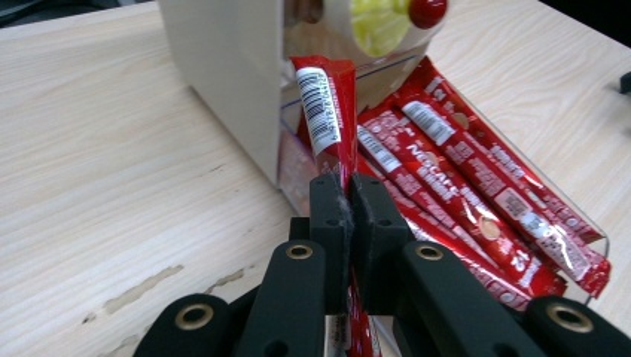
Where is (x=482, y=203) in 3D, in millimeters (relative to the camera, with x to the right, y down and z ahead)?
(97, 14, 187)

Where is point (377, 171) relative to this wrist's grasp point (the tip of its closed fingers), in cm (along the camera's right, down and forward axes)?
(2.4, -1.1, 6.5)

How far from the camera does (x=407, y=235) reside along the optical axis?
0.246ft

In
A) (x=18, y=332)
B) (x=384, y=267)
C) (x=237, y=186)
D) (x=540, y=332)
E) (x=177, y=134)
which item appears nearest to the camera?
(x=540, y=332)

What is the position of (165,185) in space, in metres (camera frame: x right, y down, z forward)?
(-0.107, 0.005, 0.231)

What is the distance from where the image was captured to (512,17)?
1.527 ft

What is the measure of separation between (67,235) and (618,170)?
0.455m

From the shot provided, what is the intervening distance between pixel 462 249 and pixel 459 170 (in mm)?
64

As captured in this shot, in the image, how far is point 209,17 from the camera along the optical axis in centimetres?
17.7

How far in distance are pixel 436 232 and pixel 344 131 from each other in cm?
7.9

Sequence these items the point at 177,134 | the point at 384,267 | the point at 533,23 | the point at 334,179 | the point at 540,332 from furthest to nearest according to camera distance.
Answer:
the point at 533,23, the point at 177,134, the point at 334,179, the point at 384,267, the point at 540,332

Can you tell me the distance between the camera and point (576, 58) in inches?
16.51

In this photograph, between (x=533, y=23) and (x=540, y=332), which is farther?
(x=533, y=23)

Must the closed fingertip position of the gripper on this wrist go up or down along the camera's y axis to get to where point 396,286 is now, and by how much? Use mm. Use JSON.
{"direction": "down", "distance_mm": 18}

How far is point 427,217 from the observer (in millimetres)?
159

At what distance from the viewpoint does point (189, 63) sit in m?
0.241

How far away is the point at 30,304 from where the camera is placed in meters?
0.177

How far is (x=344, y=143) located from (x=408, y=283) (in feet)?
0.161

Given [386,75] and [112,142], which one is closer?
[386,75]

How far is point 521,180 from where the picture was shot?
0.621ft

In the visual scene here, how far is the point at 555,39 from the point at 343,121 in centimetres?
49.9

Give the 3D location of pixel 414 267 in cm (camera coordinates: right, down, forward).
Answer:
(2.0, 1.8, 6.5)

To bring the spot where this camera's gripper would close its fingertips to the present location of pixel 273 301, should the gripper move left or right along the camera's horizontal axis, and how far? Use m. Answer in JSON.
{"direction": "left", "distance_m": 0.017}

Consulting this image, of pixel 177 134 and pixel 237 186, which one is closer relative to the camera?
pixel 237 186

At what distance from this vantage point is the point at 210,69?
0.212 metres

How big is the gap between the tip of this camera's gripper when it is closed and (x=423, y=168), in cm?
8.9

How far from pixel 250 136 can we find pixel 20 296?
157mm
